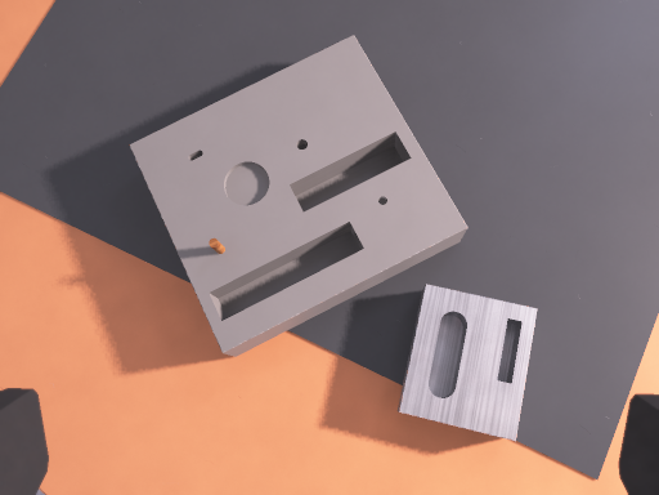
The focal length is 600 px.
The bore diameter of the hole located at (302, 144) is 0.8 cm.
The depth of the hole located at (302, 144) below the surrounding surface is 0.9 cm.
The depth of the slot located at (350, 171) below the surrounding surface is 2.6 cm.
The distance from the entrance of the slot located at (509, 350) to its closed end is 1.7 cm.
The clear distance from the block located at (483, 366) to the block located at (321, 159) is 1.9 cm.
